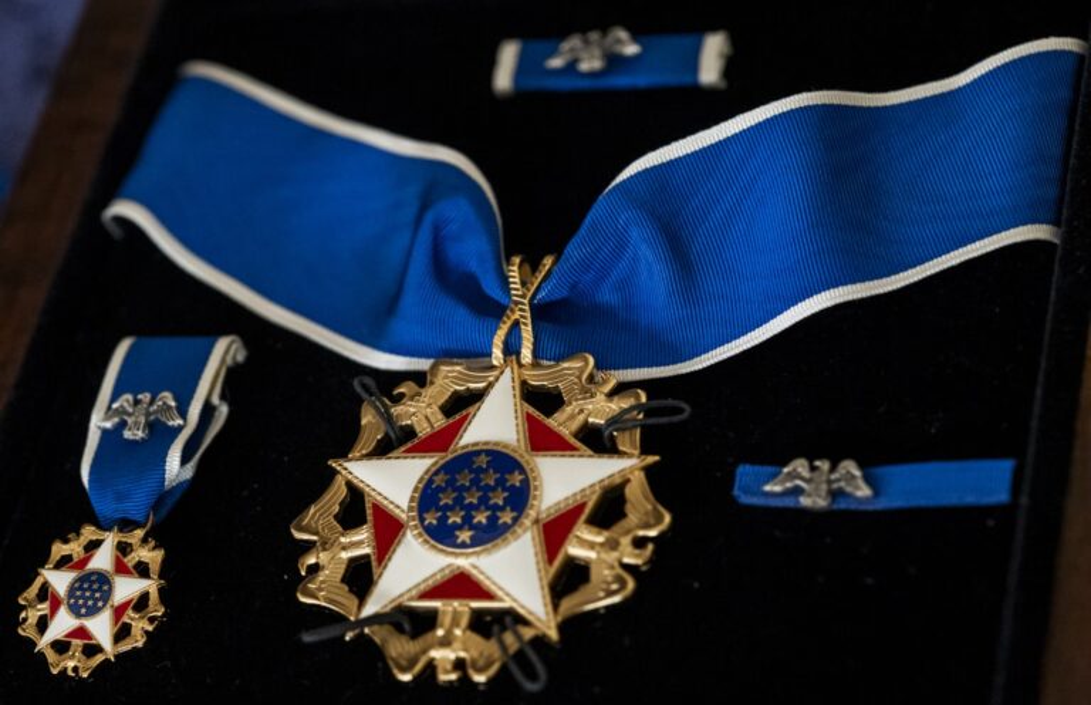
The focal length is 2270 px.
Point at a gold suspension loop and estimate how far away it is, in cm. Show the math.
Location: (520, 307)
Edges: (502, 364), (529, 266)
Size in pixels = sqrt((529 - 502)**2 + (364 - 266)**2) = 102 px
Real size ~ 1.6 cm
Distance from the camera = focal length * real size / size in pixels = 2270 * 1.6 / 102 = 35.6 cm
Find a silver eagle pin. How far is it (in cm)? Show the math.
Location: (820, 481)
Edges: (767, 482), (870, 485)
Size in pixels = sqrt((870 - 767)**2 + (485 - 482)**2) = 103 px
Real size ~ 1.4 cm
Distance from the camera = focal length * real size / size in pixels = 2270 * 1.4 / 103 = 30.9 cm
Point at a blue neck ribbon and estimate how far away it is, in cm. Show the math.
Location: (638, 245)
Edges: (112, 223), (1057, 188)
Size in pixels = sqrt((1057 - 112)**2 + (223 - 188)**2) = 946 px
Real size ~ 14.5 cm
Distance from the camera = focal length * real size / size in pixels = 2270 * 14.5 / 946 = 34.8 cm
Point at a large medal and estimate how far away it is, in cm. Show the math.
Location: (485, 508)
Edges: (348, 636), (615, 380)
Size in pixels = sqrt((615 - 348)**2 + (636 - 380)**2) = 370 px
Real size ~ 5.3 cm
Distance from the camera = focal length * real size / size in pixels = 2270 * 5.3 / 370 = 32.5 cm
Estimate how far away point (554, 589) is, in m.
0.318
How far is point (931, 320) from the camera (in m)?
0.334
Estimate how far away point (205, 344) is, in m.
0.364
